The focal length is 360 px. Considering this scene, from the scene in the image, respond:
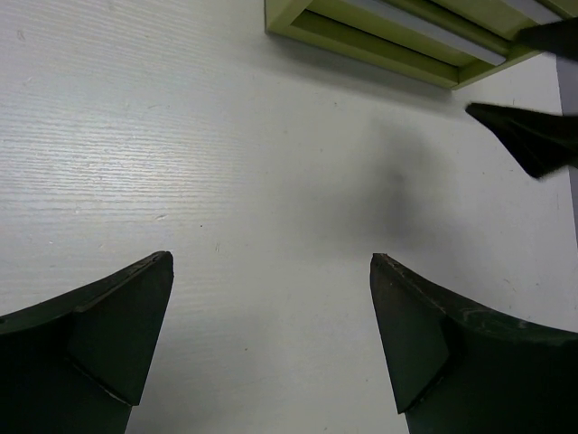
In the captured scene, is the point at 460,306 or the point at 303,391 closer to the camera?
the point at 460,306

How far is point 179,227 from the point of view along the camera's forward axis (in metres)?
0.266

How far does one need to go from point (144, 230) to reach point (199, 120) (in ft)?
0.316

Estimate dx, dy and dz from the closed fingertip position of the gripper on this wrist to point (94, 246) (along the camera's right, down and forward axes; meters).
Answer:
(-0.121, 0.001, 0.087)

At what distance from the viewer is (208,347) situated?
0.883 feet

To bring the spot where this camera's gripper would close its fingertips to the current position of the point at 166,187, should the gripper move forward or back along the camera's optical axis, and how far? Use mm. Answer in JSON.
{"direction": "forward", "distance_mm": 114}

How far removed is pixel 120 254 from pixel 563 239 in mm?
662

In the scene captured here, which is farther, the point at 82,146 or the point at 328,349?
the point at 328,349

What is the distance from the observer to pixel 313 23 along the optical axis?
324mm

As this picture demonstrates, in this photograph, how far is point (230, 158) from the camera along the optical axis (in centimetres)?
29.2

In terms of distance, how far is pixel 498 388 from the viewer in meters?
0.060

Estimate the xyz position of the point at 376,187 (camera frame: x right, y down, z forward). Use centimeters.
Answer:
(9.8, -3.4, 37.2)

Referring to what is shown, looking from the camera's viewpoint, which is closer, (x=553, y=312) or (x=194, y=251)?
(x=194, y=251)

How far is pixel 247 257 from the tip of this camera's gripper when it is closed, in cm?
14.5

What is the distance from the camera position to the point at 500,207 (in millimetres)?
489

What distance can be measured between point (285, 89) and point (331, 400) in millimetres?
286

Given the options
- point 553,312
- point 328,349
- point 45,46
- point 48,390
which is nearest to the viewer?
point 48,390

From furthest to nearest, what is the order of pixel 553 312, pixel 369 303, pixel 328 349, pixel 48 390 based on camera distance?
pixel 553 312 → pixel 369 303 → pixel 328 349 → pixel 48 390

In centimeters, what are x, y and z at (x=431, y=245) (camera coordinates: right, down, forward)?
(17.2, 2.9, 40.8)

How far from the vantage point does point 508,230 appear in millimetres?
495

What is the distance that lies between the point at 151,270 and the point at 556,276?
0.648 metres

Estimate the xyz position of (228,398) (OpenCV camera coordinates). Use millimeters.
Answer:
(-42, 138, 273)

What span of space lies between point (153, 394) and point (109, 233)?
11.7cm

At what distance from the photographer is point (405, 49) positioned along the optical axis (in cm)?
38.6

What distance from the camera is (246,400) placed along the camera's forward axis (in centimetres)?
28.0

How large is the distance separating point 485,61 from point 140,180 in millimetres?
395

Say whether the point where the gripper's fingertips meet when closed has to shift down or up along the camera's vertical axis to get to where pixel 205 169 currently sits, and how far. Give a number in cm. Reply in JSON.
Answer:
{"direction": "up", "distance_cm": 5.7}
